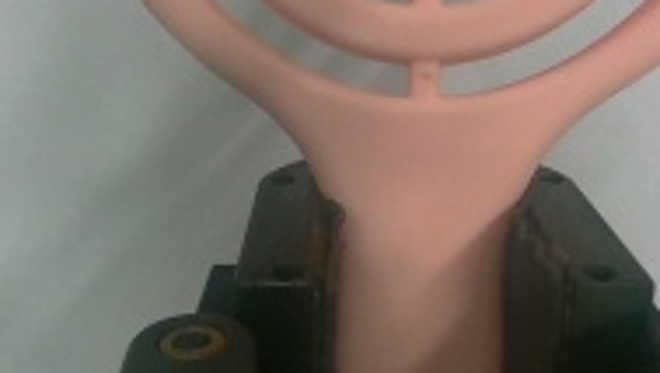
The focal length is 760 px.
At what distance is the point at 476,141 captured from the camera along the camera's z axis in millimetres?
75

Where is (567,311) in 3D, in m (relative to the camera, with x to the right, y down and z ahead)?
(0.023, 0.012, 0.073)

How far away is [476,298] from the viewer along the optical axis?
0.282 feet

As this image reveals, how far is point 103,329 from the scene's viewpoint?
0.16 m

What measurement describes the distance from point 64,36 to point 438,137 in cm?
11.6

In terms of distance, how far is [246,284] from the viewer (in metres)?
0.07

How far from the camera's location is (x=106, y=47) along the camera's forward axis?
16.3 cm

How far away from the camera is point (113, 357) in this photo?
157 mm

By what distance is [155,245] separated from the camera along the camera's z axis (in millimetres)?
158

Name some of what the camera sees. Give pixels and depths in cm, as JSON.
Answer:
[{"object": "handle", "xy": [420, 305], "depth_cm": 8.4}]

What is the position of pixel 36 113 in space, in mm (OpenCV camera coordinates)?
(-63, -16, 164)

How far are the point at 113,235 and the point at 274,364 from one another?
9.4 cm

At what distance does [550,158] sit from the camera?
150mm
